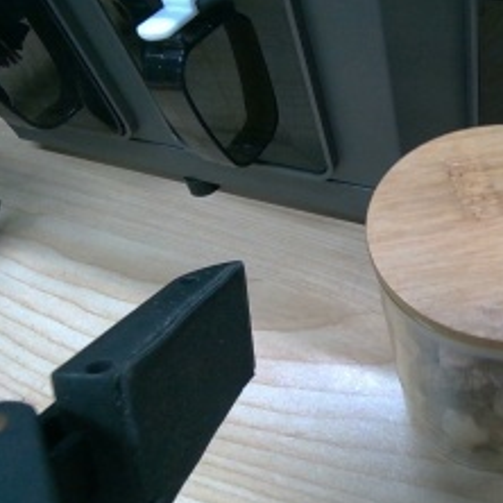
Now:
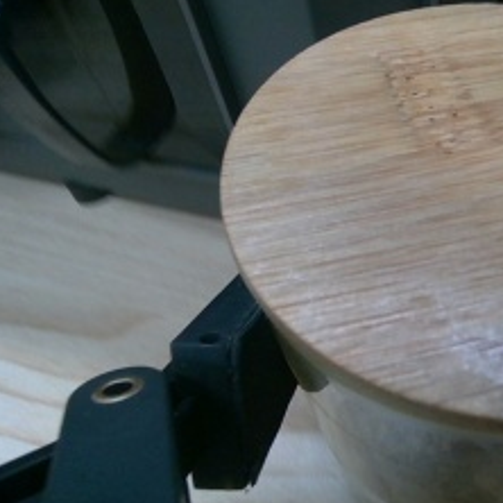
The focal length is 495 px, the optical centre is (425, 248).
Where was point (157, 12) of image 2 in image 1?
[280, 57]
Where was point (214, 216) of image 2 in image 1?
[297, 207]
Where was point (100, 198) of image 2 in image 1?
[212, 191]
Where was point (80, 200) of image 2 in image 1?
[194, 192]
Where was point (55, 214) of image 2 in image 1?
[175, 202]
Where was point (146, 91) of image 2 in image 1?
[261, 111]
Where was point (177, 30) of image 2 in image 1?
[292, 70]
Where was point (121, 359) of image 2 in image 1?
hidden
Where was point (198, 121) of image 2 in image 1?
[297, 133]
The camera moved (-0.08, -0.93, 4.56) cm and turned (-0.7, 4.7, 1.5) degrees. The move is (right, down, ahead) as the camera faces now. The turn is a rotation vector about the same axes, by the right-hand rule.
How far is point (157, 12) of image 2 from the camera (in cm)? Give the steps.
In image 1: (280, 57)
Lens distortion: small
Without the rotation = (280, 57) rotated by (0.7, -4.7, -1.5) degrees = (229, 49)
Shift in x = 229 - 157 = 72 px
Pixels from centre = 229 - 425 = -196 px
Depth = (focal length * move right - pixels from centre * move ahead) / shift = (495 * (-0.08) - (-196) * 4.56) / 72 = (-39.6 - (-893.76)) / 72 = 854.16 / 72 = 11.9 cm
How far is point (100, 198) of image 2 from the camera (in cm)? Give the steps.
In image 1: (212, 191)
Lens distortion: small
Without the rotation = (212, 191) rotated by (0.7, -4.7, -1.5) degrees = (160, 189)
Shift in x = 160 - 100 = 60 px
Pixels from centre = 160 - 425 = -265 px
Depth = (focal length * move right - pixels from centre * move ahead) / shift = (495 * (-0.08) - (-265) * 4.56) / 60 = (-39.6 - (-1208.4)) / 60 = 1168.8 / 60 = 19.5 cm
